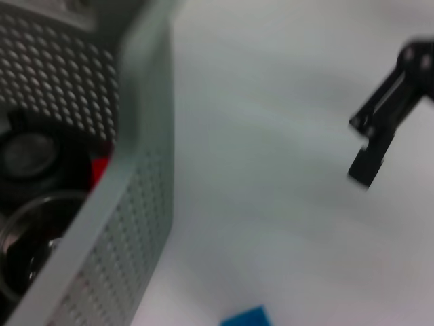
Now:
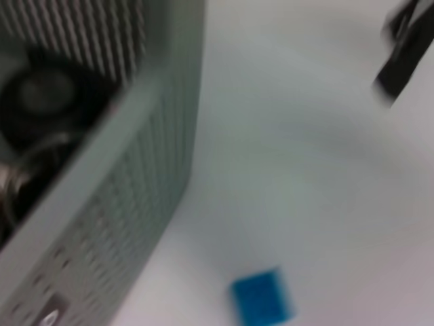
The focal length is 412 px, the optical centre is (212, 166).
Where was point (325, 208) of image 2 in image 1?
[303, 240]
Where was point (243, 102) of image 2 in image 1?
[218, 142]
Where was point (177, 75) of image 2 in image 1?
[150, 140]
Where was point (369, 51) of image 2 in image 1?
[332, 84]
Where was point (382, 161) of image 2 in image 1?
[353, 190]
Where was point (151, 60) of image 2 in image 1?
[124, 140]
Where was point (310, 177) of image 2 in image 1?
[288, 211]
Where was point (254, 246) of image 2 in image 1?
[239, 285]
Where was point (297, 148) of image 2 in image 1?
[272, 183]
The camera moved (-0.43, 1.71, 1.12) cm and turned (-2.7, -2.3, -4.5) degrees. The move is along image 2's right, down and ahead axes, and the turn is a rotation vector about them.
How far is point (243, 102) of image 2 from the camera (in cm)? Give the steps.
Match in image 1: (218, 142)
Lens distortion: small
With the camera's turn undone = (218, 142) rotated by (2.7, 2.3, 4.5) degrees = (237, 124)
Parallax in y = 124 - 102 = 22 px
Pixels from centre = 124 - 166 = -42 px
Depth = (focal length * move down - pixels from centre * move ahead) / parallax = (412 * 1.71 - (-42) * 1.12) / 22 = (704.52 - (-47.04)) / 22 = 751.56 / 22 = 34.2 cm
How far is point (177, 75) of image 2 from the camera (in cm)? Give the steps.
Match in image 1: (150, 140)
Lens distortion: small
With the camera's turn undone = (150, 140) rotated by (2.7, 2.3, 4.5) degrees = (170, 116)
Parallax in y = 116 - 75 = 41 px
Pixels from centre = 116 - 166 = -50 px
Depth = (focal length * move down - pixels from centre * move ahead) / parallax = (412 * 1.71 - (-50) * 1.12) / 41 = (704.52 - (-56)) / 41 = 760.52 / 41 = 18.5 cm
